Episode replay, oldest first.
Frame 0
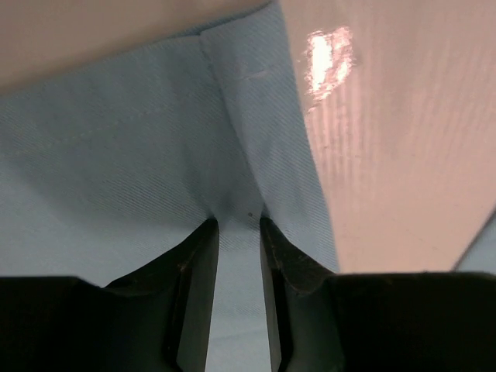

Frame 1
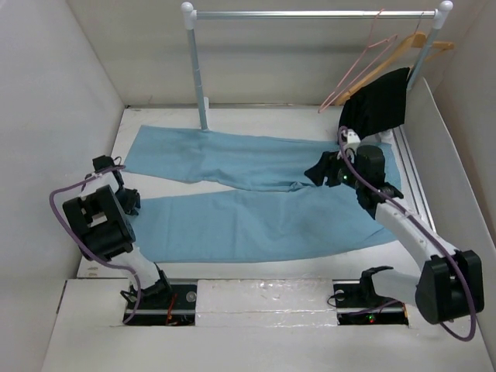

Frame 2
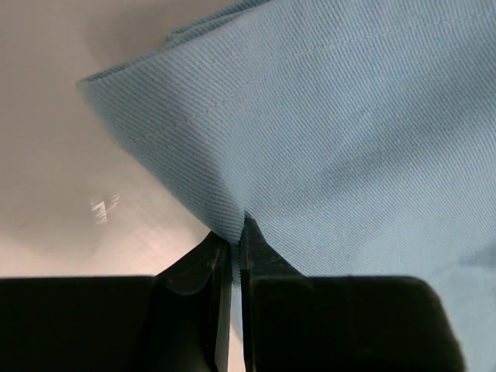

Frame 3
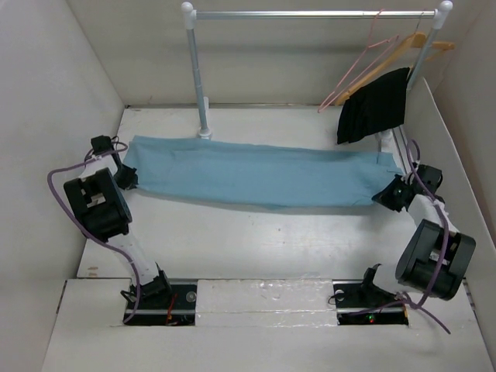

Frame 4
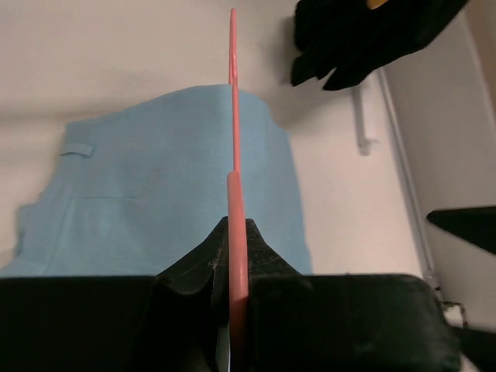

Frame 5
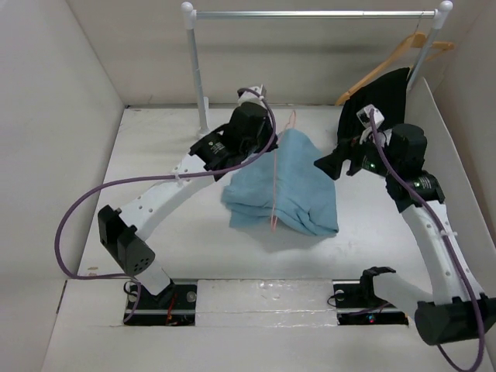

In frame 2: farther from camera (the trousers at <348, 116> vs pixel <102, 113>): The trousers at <348, 116>
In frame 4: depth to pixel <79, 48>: 39.9 cm
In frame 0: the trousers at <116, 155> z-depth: 12.0 cm
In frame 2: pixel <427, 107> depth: 13.9 cm
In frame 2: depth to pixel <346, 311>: 3.1 cm
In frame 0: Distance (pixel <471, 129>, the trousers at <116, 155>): 14.7 cm
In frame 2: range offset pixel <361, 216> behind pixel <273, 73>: 4.5 cm
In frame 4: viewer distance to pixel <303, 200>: 51.8 cm
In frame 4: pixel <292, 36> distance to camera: 56.4 cm
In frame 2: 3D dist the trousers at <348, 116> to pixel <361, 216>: 5.3 cm
